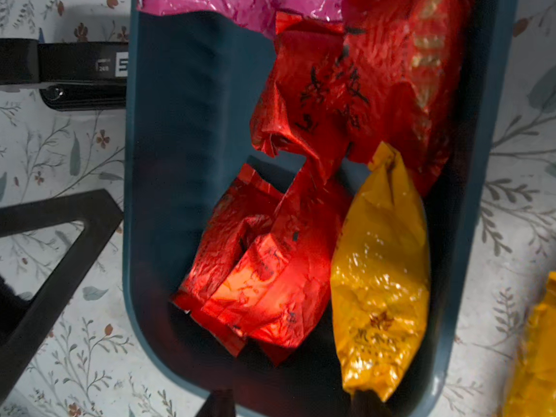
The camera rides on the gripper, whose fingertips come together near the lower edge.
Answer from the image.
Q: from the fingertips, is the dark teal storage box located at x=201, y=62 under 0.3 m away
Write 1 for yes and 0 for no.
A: 1
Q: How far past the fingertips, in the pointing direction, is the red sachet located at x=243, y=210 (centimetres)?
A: In the gripper's forward direction, the gap from the tips to the red sachet located at x=243, y=210 measures 11.2 cm.
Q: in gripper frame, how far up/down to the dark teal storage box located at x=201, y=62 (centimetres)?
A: For the arm to point straight at the dark teal storage box located at x=201, y=62, its up/down shift in the gripper frame is 7.9 cm up.
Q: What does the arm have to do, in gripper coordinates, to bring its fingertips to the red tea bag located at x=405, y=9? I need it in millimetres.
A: The hand-frame displacement from the fingertips to the red tea bag located at x=405, y=9 is 39 mm to the right, 99 mm up and 78 mm forward.
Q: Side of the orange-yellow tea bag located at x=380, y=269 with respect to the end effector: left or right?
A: Measured against the claw, the orange-yellow tea bag located at x=380, y=269 lies right.
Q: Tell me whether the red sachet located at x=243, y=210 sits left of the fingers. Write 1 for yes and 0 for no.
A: 1
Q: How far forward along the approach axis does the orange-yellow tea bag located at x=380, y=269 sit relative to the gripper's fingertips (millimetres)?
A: The along-axis distance from the fingertips to the orange-yellow tea bag located at x=380, y=269 works out to 53 mm.
